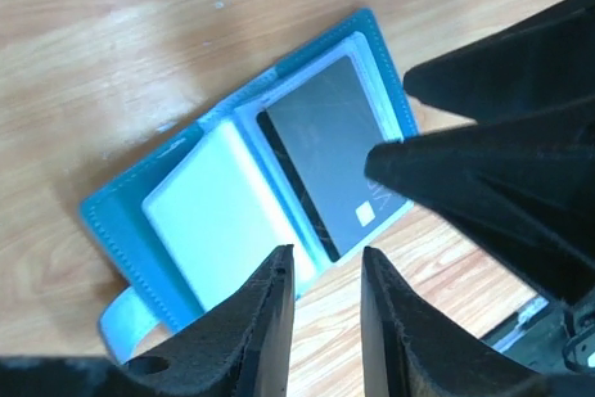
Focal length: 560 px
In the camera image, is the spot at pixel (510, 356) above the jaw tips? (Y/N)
N.
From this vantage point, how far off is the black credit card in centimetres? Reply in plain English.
25.0 cm, roughly.
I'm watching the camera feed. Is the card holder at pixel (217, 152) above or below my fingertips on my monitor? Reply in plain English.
In the photo, the card holder at pixel (217, 152) is above the fingertips.
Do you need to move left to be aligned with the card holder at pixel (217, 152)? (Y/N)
Y
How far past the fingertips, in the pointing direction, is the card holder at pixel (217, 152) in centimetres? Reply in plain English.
7.3 cm.
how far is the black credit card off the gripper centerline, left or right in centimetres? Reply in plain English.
It comes to 0.4 cm left.
